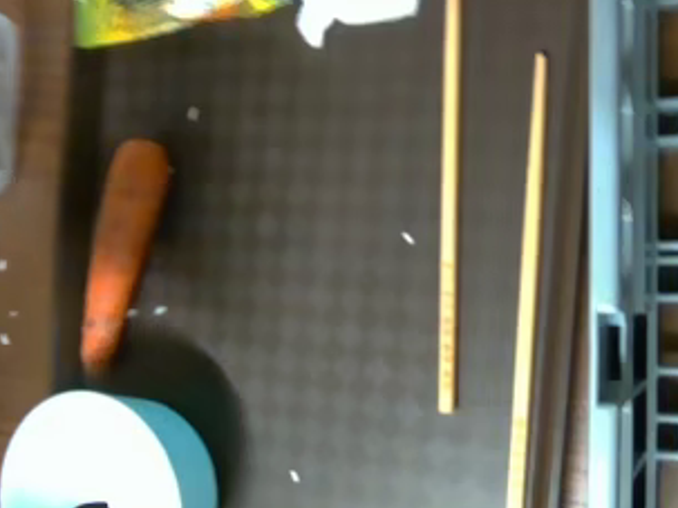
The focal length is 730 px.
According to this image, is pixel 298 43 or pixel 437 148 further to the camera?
pixel 298 43

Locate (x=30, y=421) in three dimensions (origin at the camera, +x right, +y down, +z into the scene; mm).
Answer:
(-160, 89, 406)

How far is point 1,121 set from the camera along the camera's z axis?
1.556 ft

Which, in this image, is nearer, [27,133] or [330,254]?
[330,254]

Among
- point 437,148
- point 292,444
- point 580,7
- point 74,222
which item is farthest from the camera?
point 74,222

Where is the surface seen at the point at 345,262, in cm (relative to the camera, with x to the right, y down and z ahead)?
(0.5, 0.5, 37.5)

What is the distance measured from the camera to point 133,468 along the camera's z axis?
40.9 cm

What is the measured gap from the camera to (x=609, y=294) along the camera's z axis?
0.734 feet

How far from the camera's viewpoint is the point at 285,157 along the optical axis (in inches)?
15.54

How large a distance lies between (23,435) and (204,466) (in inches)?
3.84

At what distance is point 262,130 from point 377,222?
0.08 m

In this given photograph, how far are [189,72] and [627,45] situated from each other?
26.2cm

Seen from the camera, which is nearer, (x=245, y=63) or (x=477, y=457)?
(x=477, y=457)

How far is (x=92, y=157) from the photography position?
1.493 feet

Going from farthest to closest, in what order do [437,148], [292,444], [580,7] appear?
1. [292,444]
2. [437,148]
3. [580,7]

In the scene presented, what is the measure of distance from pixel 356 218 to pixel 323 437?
11.4cm

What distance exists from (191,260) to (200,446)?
0.10 meters

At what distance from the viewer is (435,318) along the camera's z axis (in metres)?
0.35

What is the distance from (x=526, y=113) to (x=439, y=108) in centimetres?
4.4

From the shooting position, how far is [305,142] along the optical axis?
389 millimetres

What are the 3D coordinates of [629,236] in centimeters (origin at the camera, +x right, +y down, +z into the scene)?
(10.1, -0.6, 24.0)

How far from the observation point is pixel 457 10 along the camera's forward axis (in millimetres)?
352

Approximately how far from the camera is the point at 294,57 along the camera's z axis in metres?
0.40
